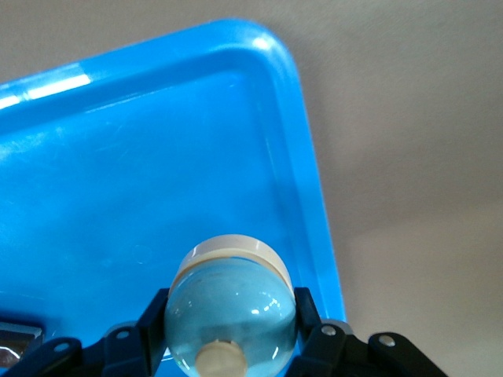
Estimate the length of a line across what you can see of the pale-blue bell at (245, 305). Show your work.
True span ≈ 5.5 cm
Endpoints: (166, 305), (295, 305)
Apparent span = 295 - 166 = 129 px
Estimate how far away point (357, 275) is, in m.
0.247
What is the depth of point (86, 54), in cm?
18.4
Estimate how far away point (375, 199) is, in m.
0.224
